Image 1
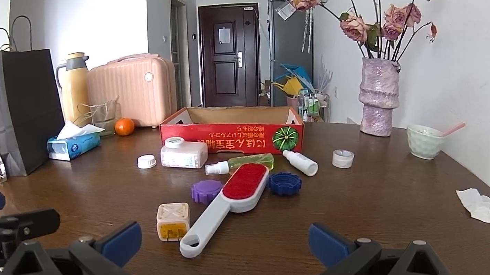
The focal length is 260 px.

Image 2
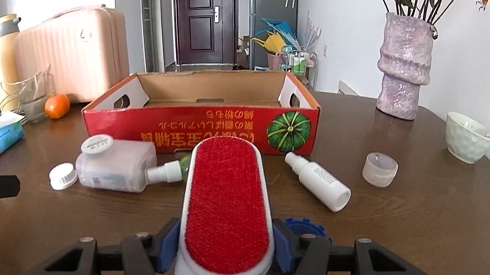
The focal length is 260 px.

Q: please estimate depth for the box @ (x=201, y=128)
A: 32.9 centimeters
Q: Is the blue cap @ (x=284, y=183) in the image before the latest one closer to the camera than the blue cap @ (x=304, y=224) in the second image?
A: No
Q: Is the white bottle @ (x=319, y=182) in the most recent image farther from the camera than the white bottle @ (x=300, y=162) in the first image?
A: No
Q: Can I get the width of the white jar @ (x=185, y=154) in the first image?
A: 5.8 centimeters
